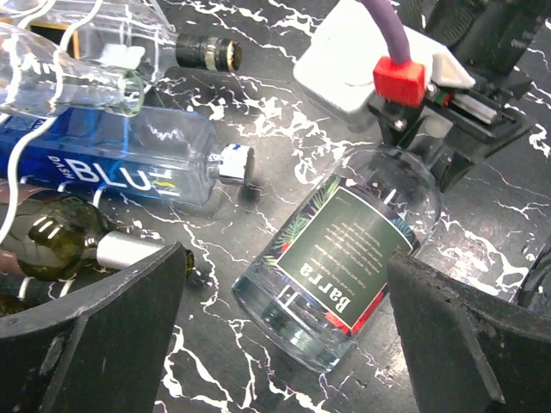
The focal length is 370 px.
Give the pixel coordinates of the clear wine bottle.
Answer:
(383,176)

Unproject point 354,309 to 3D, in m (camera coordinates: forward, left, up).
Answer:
(0.234, -0.050, -0.065)

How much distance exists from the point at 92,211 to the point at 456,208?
0.313 meters

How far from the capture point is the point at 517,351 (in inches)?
2.44

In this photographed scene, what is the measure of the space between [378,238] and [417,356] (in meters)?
0.129

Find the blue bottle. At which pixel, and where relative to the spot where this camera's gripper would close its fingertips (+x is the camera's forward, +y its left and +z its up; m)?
(103, 158), offset (0.147, 0.138, 0.057)

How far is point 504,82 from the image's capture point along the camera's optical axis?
0.199 m

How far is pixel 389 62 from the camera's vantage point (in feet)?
0.445

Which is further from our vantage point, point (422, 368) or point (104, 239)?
point (104, 239)

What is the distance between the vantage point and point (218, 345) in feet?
1.041

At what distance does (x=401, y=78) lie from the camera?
13.3cm

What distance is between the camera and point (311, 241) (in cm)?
24.0

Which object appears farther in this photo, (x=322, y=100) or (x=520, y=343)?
(x=322, y=100)

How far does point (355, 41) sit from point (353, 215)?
112 millimetres

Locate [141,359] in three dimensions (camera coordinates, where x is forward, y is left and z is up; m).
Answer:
(0.109, 0.039, -0.044)

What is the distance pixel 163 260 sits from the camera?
12.6 cm

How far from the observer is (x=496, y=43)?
18.6 cm

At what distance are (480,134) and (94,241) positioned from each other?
0.280 m

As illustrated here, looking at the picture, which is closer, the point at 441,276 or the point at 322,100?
the point at 441,276
